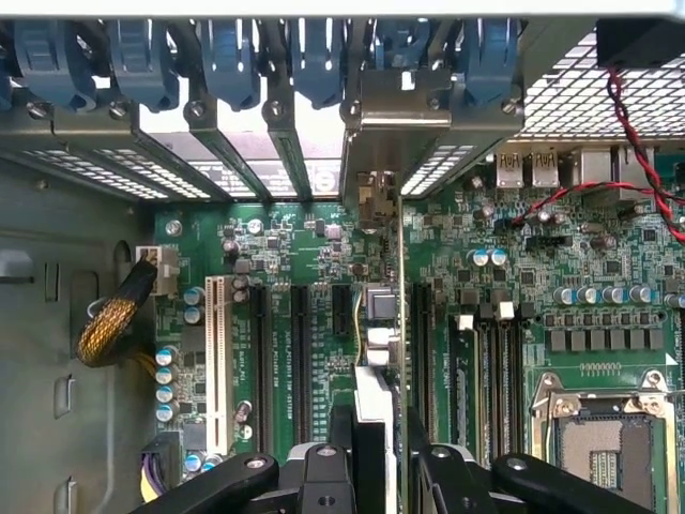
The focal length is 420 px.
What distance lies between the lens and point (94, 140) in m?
0.11

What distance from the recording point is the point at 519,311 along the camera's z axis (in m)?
0.21

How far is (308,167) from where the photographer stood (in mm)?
157

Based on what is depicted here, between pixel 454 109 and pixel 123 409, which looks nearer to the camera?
pixel 454 109

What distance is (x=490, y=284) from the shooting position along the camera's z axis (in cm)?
22.1

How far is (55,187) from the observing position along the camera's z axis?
0.15 meters

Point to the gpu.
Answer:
[389,322]

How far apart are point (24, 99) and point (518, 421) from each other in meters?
0.24

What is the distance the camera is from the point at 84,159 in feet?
0.43

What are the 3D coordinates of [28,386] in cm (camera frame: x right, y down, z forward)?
(-10.4, 4.1, 13.8)

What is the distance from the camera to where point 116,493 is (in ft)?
0.61

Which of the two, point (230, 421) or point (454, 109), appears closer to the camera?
point (454, 109)

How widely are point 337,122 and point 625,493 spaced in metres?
0.24

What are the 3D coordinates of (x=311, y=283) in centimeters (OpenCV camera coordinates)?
(-1.5, 1.1, 21.9)

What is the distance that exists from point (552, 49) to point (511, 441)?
0.19 metres

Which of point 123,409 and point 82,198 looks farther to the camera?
point 123,409

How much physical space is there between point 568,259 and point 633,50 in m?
0.15

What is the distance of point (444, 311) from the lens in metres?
0.22
